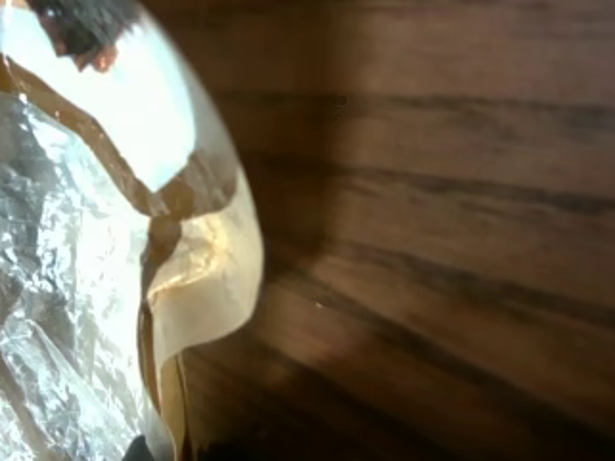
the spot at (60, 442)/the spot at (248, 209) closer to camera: spot at (248, 209)
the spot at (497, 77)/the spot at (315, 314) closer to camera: spot at (497, 77)
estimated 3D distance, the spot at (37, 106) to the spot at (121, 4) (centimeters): 1.7
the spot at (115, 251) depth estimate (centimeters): 7.6
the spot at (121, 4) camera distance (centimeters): 6.0
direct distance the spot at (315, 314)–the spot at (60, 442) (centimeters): 6.1
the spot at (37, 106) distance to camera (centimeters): 6.8
